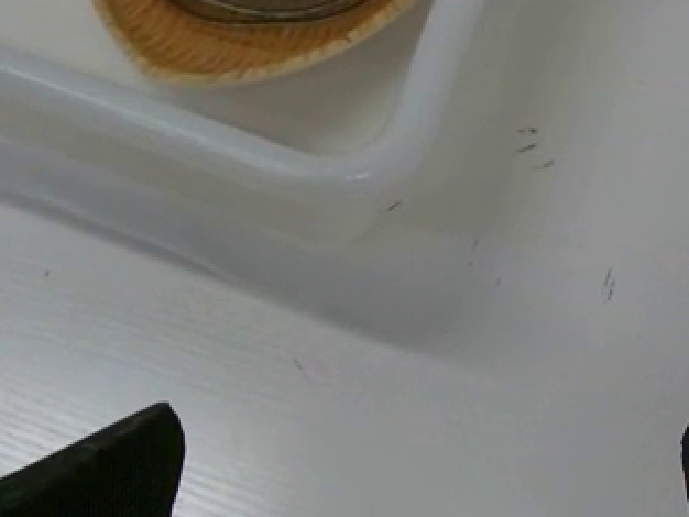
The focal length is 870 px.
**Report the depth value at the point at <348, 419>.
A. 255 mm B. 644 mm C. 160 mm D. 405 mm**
D. 405 mm

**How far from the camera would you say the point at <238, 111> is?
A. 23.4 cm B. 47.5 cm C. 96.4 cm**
B. 47.5 cm

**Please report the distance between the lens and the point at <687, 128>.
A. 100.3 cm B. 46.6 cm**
B. 46.6 cm

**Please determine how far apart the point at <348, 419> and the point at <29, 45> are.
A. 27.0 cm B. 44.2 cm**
A. 27.0 cm

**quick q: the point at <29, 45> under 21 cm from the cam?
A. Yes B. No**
B. No

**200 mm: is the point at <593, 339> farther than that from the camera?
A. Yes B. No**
A. Yes

